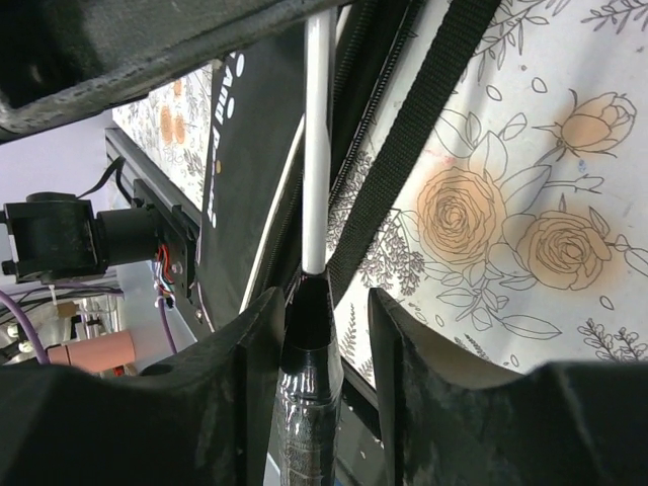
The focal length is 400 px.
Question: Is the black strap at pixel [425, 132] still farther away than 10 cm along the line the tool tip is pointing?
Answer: no

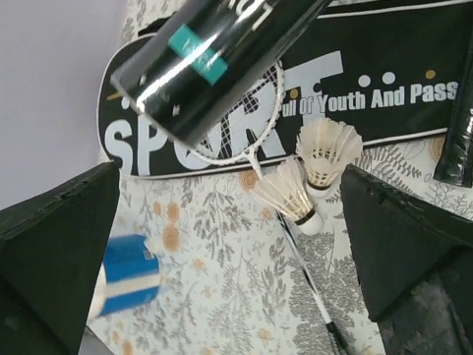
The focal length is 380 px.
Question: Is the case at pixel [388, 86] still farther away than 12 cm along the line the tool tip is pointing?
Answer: yes

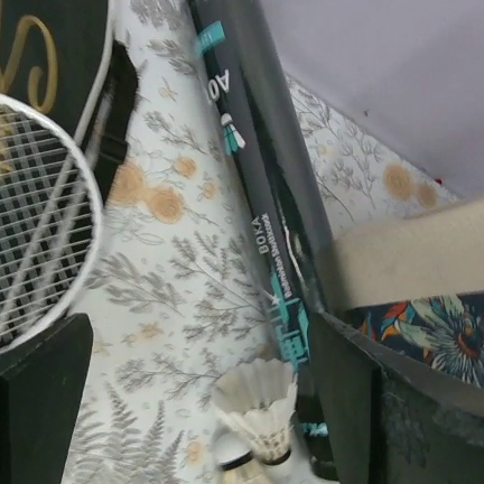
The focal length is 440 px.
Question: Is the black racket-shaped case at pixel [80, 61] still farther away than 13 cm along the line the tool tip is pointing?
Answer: yes

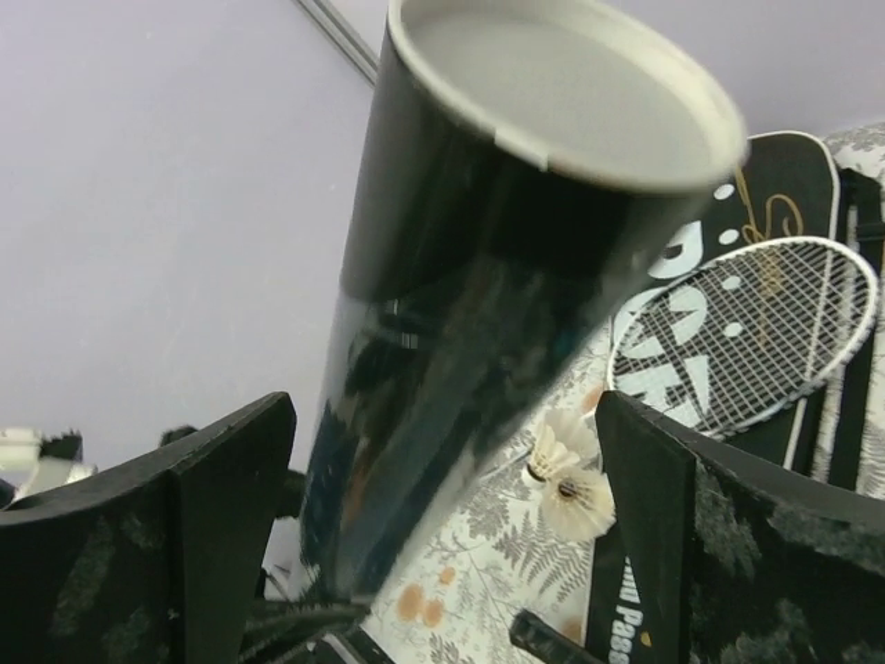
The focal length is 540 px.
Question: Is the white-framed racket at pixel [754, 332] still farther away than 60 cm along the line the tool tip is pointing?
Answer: no

